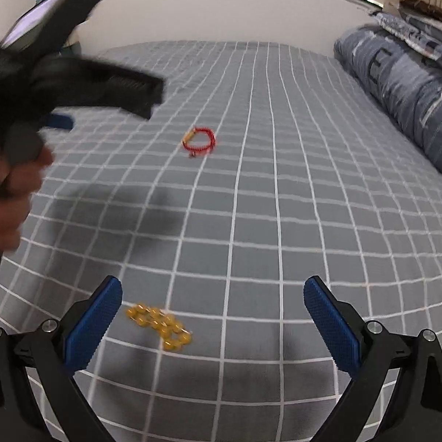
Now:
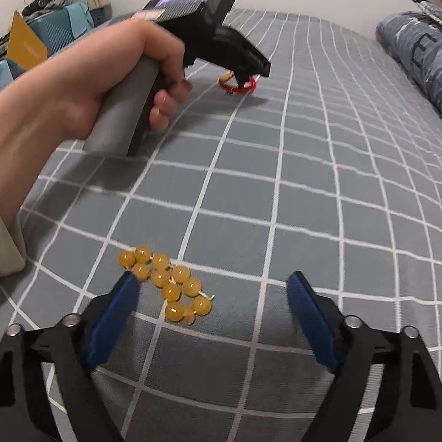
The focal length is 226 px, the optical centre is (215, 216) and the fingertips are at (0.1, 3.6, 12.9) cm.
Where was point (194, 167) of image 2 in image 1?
[169, 238]
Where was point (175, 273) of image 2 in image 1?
[165, 319]
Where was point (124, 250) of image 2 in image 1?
[127, 306]
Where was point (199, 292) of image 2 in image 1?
[182, 330]
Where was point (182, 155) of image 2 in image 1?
[157, 227]
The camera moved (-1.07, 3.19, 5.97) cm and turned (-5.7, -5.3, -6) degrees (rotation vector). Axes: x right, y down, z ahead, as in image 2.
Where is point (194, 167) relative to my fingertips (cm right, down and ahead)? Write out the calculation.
Match in image 1: (169, 238)
Lens distortion: small
Without the rotation = (169, 238) rotated by (5.7, 5.3, 6) degrees = (190, 212)
Disparity in y = 212 - 167 = 45 px
Pixels from centre = 212 - 216 = -4 px
Depth = (focal length * move down - pixels from centre * move ahead) / disparity = (226 * 3.19 - (-4) * 5.97) / 45 = (720.94 - (-23.88)) / 45 = 744.82 / 45 = 16.6 cm
Right of the camera = (x - centre x) * depth / focal length = (194 - 215) * 16.6 / 226 = -1.5 cm
Down from the camera = (y - centre y) * depth / focal length = (167 - 216) * 16.6 / 226 = -3.6 cm
From the fingertips = (right, down, depth) - fingertips = (-1.5, -3.6, 16.6) - (0.1, 3.6, 12.9) = (-1.6, -7.2, 3.7) cm
Between the fingers? no
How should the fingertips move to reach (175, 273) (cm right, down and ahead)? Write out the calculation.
Match in image 1: (165, 319)
Lens distortion: too large to triangulate
Depth by eye ≈ 12.0 cm
Right of the camera = (x - centre x) * depth / focal length = (175 - 215) * 12.0 / 226 = -2.1 cm
Down from the camera = (y - centre y) * depth / focal length = (273 - 216) * 12.0 / 226 = 3.0 cm
From the fingertips = (right, down, depth) - fingertips = (-2.1, 3.0, 12.0) - (0.1, 3.6, 12.9) = (-2.2, -0.6, -0.9) cm
Between the fingers? maybe
